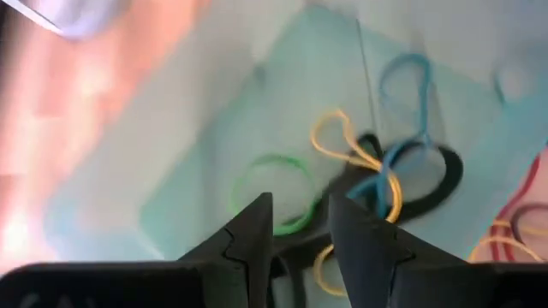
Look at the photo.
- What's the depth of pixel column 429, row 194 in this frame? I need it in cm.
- 17.7 cm.
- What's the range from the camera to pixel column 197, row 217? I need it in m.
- 0.203 m.
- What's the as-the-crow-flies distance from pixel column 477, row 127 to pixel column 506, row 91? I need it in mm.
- 32 mm.
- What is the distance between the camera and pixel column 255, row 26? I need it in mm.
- 237 mm.
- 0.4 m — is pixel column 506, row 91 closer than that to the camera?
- Yes.
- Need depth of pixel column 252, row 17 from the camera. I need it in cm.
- 24.0 cm.
